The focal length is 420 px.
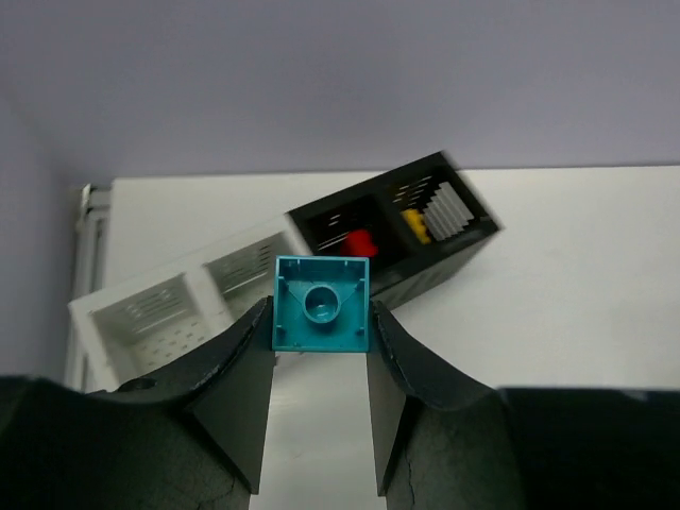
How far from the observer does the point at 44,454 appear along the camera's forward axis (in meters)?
0.036

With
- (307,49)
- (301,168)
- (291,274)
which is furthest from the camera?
(301,168)

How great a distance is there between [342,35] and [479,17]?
0.133 m

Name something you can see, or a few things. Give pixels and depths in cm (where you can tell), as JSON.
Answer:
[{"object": "black container", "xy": [446, 239]}, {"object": "white container", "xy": [159, 313], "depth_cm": 38.5}]

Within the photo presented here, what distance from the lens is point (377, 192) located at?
40.9cm

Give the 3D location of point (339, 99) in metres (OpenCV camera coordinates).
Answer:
(0.001, -0.176, 0.462)

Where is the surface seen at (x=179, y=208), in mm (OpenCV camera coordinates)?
(-197, -60, 512)

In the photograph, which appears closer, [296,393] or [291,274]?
[291,274]

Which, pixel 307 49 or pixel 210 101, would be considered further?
pixel 210 101

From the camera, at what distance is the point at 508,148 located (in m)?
0.587

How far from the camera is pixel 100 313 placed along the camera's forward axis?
32.5cm

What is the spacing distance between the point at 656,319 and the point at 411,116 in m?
0.426

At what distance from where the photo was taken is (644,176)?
0.669 m

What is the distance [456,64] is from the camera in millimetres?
441

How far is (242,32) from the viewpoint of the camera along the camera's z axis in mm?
373

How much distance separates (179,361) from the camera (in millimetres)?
89

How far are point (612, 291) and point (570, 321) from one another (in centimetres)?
8.9

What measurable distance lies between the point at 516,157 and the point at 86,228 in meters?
0.593
